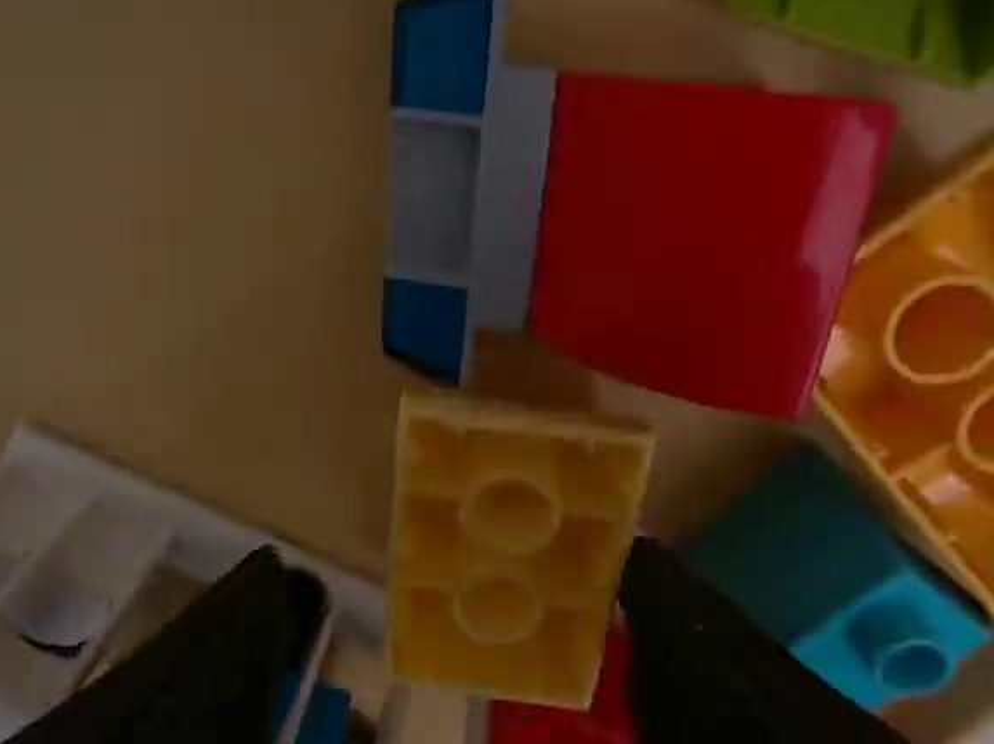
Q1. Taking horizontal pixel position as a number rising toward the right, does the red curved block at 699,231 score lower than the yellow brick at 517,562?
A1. no

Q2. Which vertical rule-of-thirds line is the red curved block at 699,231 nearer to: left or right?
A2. right

